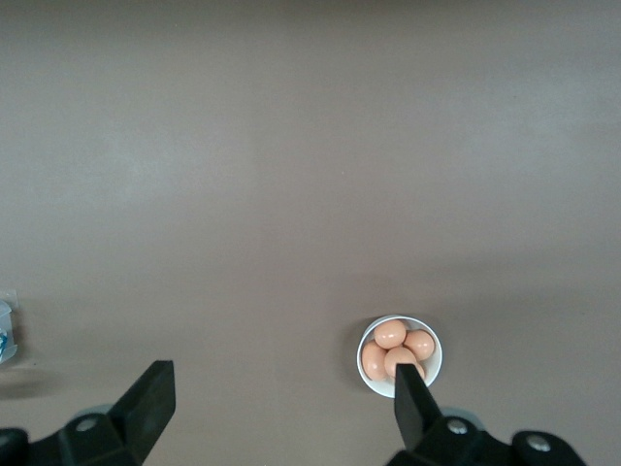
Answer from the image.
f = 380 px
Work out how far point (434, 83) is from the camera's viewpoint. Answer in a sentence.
Point (434, 83) sits 52.0 cm from the camera.
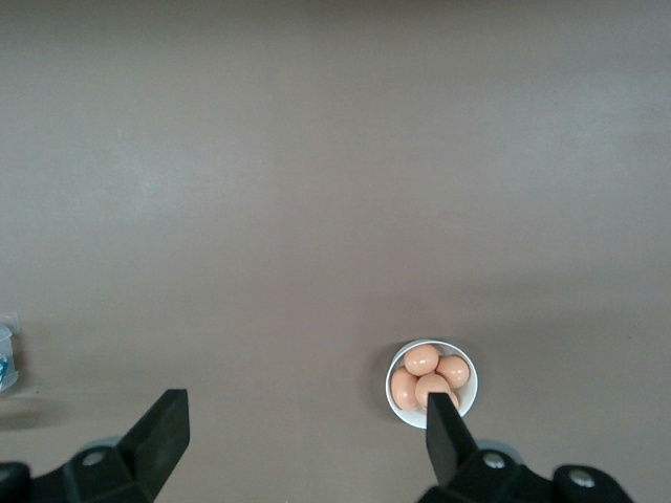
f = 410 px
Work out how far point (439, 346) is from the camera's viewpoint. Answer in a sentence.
Point (439, 346) sits 53.7 cm from the camera.
